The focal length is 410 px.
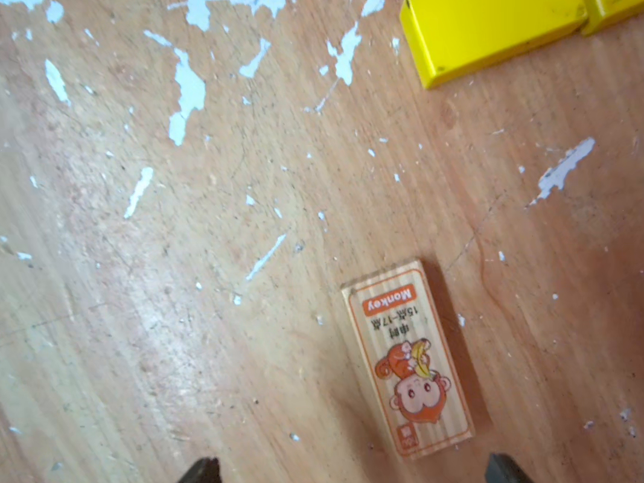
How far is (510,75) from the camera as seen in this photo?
15.0cm

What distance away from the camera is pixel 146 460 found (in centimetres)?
15.8

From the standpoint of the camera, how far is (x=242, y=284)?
0.510ft

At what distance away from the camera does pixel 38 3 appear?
0.159m

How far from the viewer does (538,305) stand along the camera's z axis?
149 mm

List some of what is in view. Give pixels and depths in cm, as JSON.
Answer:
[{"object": "printed block", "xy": [407, 358], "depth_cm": 14.3}]

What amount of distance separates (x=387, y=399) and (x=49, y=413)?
127 mm

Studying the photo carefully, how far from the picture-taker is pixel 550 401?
0.490ft

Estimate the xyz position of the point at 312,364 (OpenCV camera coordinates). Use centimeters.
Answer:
(-0.3, 4.4, 15.5)

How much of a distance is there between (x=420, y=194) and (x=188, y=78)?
9.5 centimetres

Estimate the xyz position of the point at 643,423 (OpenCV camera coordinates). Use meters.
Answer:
(0.126, 0.066, 0.147)

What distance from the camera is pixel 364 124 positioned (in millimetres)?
153

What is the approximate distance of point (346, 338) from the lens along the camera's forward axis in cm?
15.4

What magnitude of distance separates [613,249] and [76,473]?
220mm
